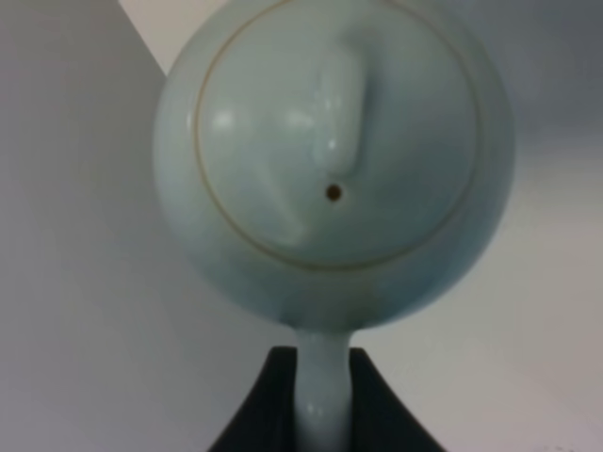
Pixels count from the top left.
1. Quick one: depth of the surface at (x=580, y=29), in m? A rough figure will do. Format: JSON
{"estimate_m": 0.17}
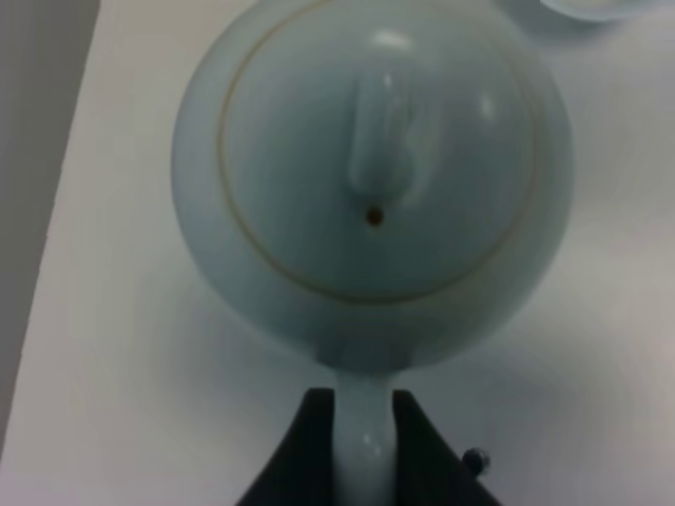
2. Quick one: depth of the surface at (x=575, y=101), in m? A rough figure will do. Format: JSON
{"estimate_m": 0.24}
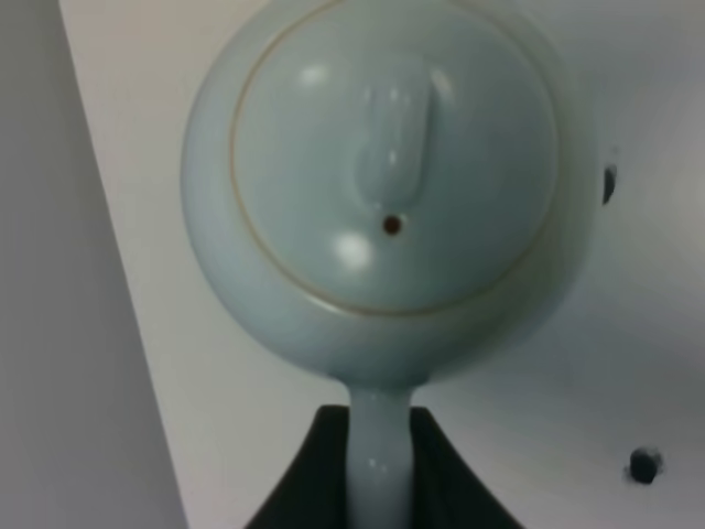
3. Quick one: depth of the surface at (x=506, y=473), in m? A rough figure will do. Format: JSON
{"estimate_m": 0.24}
